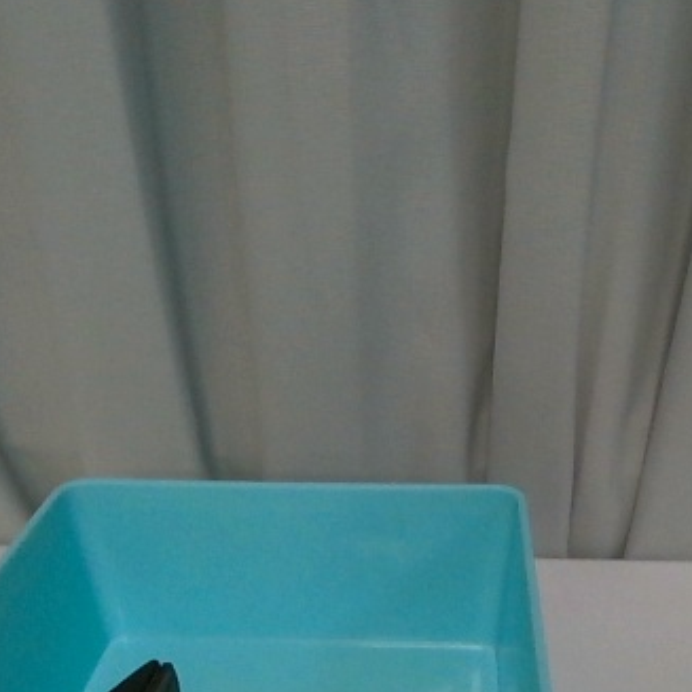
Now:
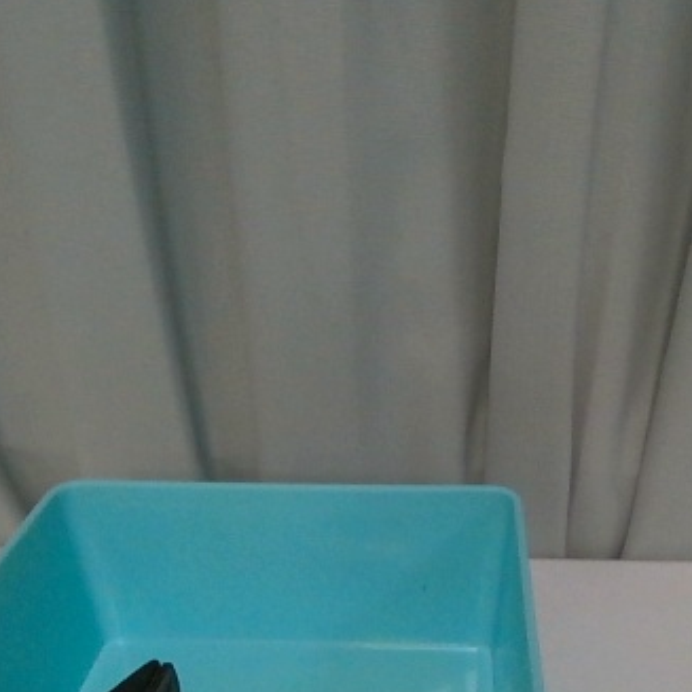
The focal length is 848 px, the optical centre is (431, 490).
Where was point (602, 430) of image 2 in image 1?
[605, 430]
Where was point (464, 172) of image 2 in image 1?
[469, 172]
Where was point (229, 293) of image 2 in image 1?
[234, 292]
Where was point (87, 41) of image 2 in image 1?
[95, 40]
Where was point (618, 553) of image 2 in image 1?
[621, 553]
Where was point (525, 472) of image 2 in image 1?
[529, 472]
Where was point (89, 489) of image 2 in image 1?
[95, 488]
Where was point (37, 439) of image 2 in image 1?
[41, 437]
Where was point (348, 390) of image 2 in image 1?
[352, 389]
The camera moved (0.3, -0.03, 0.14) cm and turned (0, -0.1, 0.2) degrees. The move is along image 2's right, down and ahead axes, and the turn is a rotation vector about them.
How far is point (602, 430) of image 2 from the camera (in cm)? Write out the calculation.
Match in image 1: (605, 430)
Lens distortion: small
With the camera's turn undone = (605, 430) rotated by (0, 0.1, -0.2) degrees = (606, 429)
Disparity in x = 606 - 602 = 4 px, too small to triangulate
Estimated depth ≈ 49.3 cm
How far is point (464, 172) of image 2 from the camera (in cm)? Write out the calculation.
Match in image 1: (469, 172)
Lens distortion: small
With the camera's turn undone = (469, 172) rotated by (0, 0.1, -0.2) degrees = (469, 172)
Disparity in x = 469 - 464 = 5 px, too small to triangulate
Estimated depth ≈ 41.5 cm
